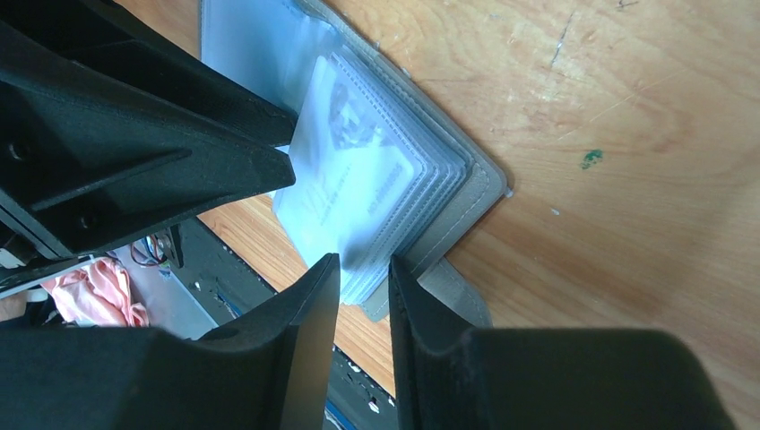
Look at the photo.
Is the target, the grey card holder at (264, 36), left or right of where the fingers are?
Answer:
Left.
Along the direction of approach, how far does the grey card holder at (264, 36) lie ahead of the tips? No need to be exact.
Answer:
6 cm.
